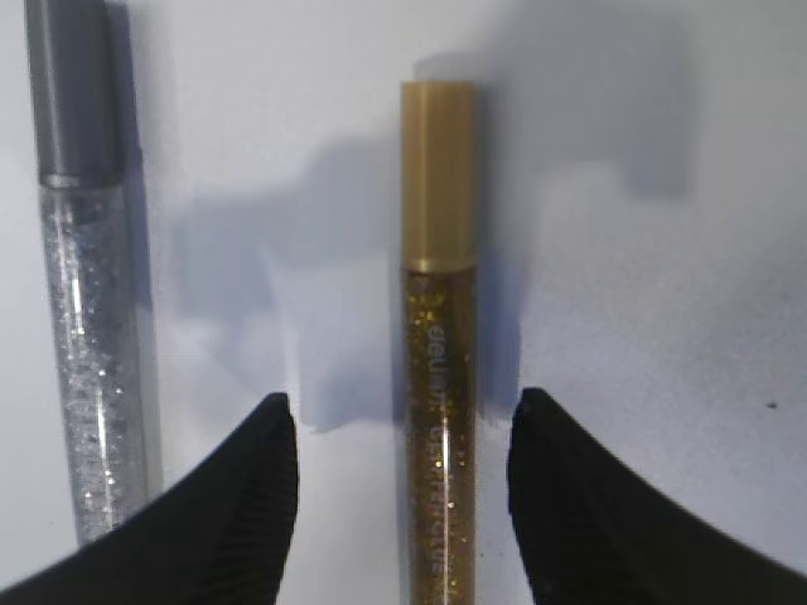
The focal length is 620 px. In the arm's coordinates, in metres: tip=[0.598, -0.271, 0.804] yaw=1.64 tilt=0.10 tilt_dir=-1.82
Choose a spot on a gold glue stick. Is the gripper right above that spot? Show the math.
Gold glue stick: at (439, 378)
Going straight down, the gripper lands at: (399, 408)
Error right in the picture ≈ 0.008 m
Error up in the picture ≈ 0.008 m
Picture right, in the arm's axes = (cos(yaw), sin(yaw)) = (cos(1.64), sin(1.64)) = (-0.069, 0.998)
Picture up, in the arm's axes = (-sin(yaw), cos(yaw)) = (-0.998, -0.069)
Move = error right * picture right + error up * picture up = 0.008 * (-0.069, 0.998) + 0.008 * (-0.998, -0.069) = (-0.009, 0.007) m
Target = tip + move = (0.598, -0.271) + (-0.009, 0.007) = (0.589, -0.264) m
Length of the move = sqrt((-0.009)^2 + 0.007^2) = 0.011 m
Lined up (within 0.02 m)? 0.011 < 0.02, so yes
